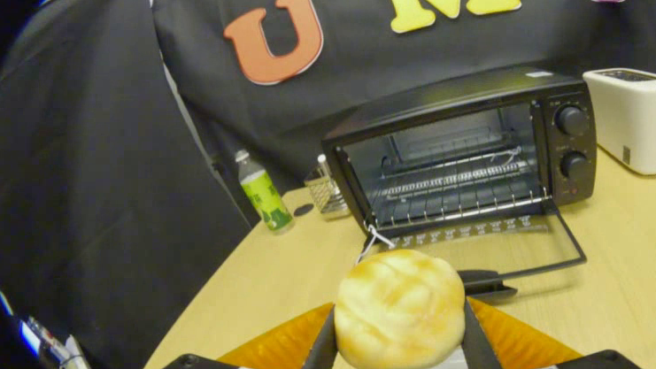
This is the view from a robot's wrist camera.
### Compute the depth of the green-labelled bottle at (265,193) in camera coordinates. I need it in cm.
57.2

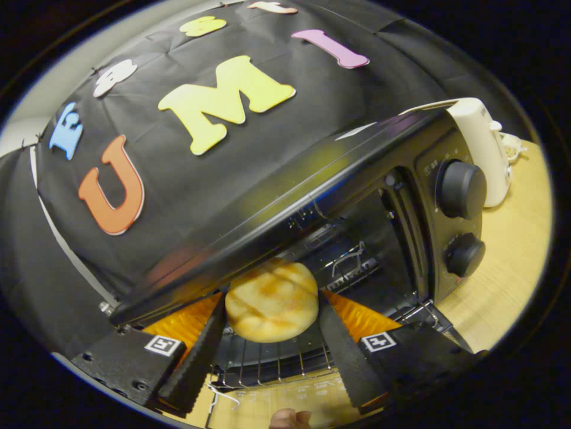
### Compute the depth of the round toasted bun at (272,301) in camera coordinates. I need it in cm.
11.1

